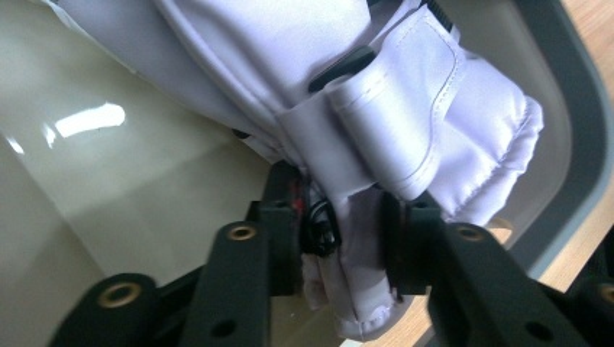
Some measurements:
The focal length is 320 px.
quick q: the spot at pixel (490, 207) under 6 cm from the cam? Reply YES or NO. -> NO.
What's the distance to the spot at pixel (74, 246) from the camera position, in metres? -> Roughly 0.124 m.
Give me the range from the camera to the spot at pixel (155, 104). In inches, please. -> Roughly 5.6 in.
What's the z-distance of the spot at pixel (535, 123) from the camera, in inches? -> Roughly 4.2 in.
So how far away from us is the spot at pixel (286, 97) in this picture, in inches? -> Roughly 3.5 in.
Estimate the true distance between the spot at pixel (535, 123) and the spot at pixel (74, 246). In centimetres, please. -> Roughly 17.7 cm.
